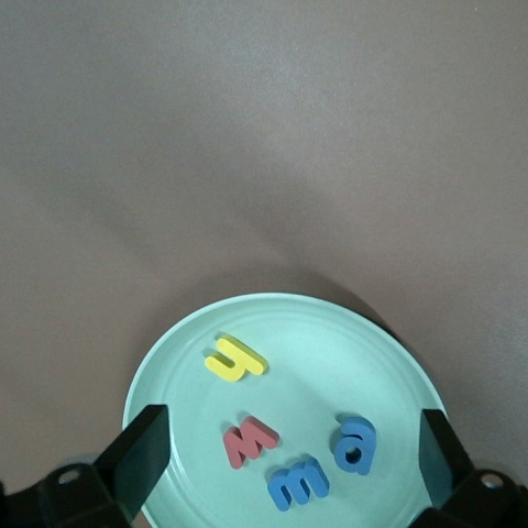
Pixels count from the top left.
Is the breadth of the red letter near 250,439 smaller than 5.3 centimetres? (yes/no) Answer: yes
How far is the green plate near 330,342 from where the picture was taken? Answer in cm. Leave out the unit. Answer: 25.9
